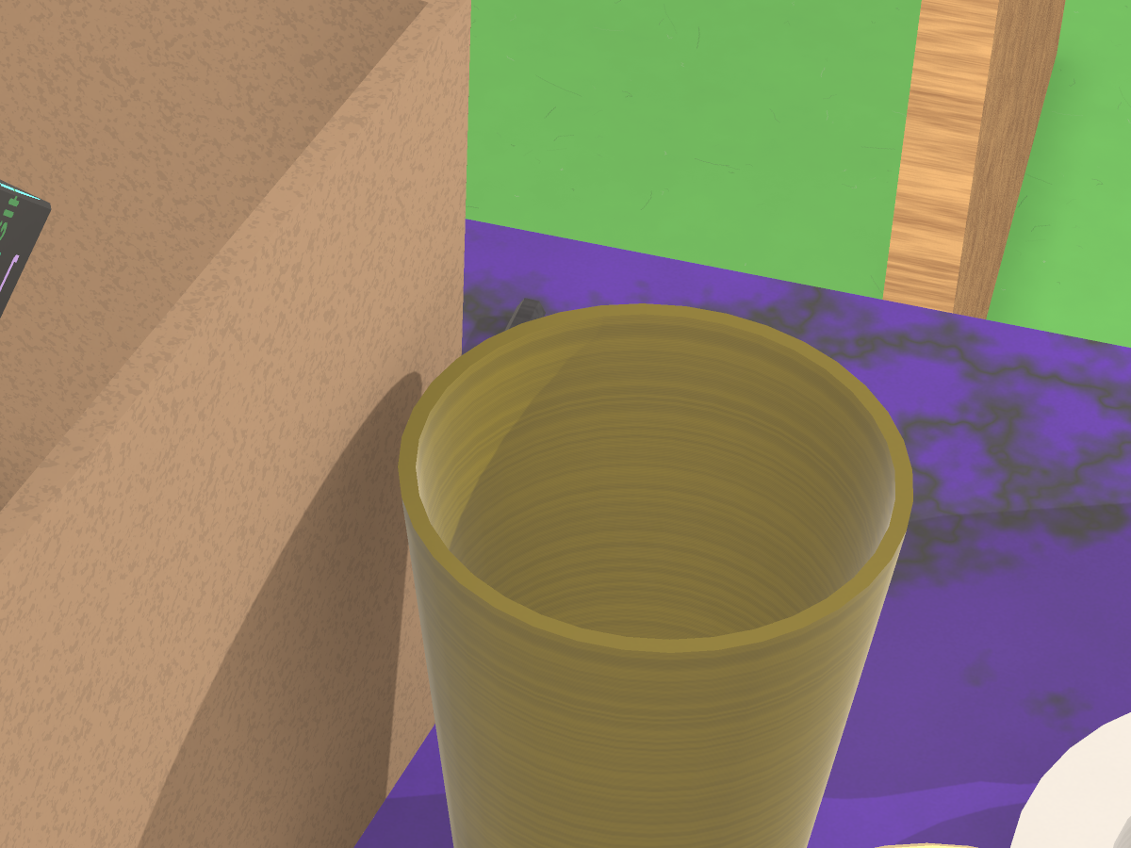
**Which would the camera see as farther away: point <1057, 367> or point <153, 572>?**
Point <1057, 367>

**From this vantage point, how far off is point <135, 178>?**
25.3 in

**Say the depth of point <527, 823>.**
23.8 in

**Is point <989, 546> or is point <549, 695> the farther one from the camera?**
Point <989, 546>

